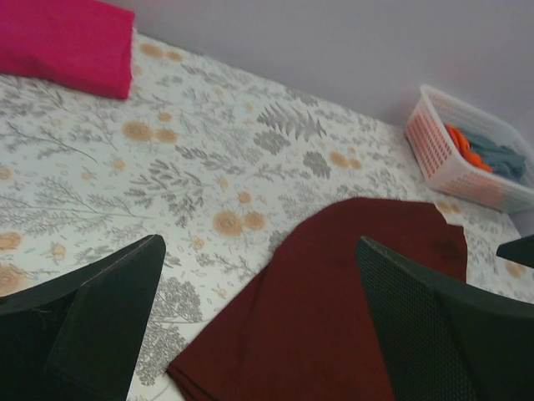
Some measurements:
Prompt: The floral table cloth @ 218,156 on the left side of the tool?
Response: yep

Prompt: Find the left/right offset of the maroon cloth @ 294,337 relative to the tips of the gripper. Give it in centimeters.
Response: 4.0 to the right

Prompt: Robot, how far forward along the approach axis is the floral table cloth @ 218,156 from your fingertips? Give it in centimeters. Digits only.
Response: 28.5

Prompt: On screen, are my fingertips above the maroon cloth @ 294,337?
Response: yep

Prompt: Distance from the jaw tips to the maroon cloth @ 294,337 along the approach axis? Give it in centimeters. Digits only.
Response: 4.0

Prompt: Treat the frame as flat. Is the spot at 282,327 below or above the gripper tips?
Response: below

